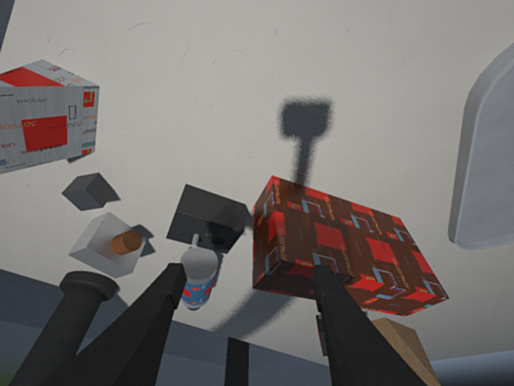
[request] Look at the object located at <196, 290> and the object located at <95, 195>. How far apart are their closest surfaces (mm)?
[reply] About 124mm.
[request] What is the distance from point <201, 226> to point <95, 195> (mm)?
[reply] About 116mm.
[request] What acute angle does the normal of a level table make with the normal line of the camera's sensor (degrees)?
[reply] About 43°.
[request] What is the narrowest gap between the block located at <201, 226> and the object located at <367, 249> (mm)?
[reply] About 10mm.
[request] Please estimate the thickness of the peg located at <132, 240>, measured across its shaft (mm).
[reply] About 27mm.
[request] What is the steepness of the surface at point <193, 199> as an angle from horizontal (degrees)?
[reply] About 90°.
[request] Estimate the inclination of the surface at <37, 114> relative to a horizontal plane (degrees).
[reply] About 58°.
